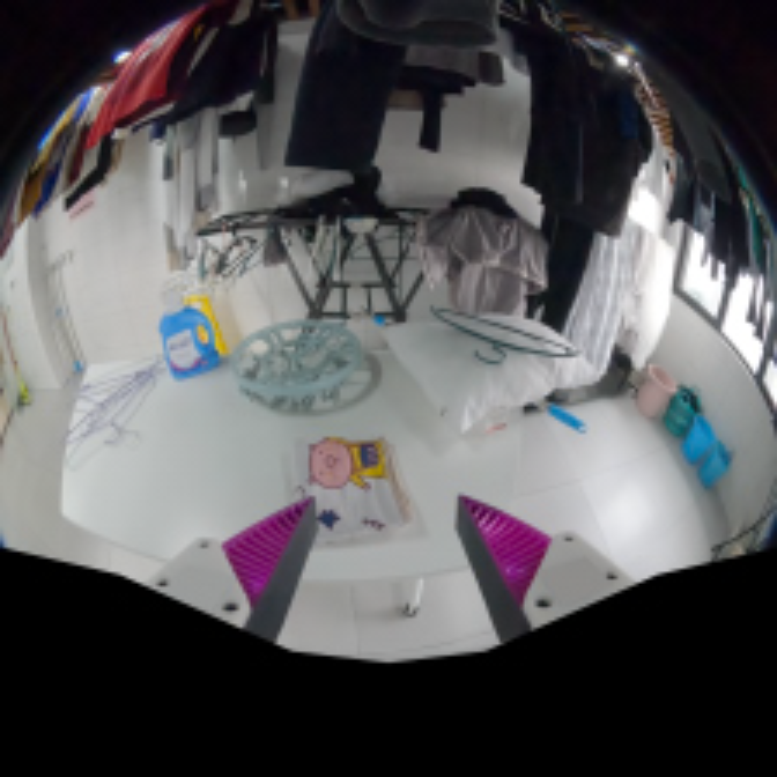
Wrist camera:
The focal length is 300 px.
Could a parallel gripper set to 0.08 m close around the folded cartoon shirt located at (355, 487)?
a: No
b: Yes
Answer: a
